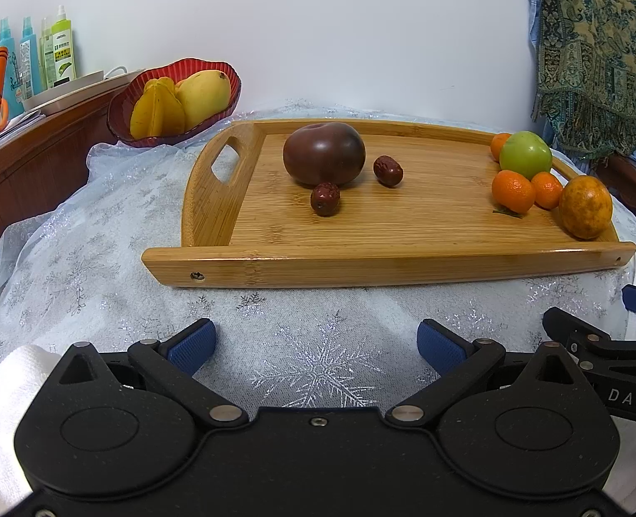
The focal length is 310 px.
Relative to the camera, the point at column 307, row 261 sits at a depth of 16 centimetres.
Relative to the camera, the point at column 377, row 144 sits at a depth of 33 centimetres.
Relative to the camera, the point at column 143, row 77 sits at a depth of 42 centimetres.
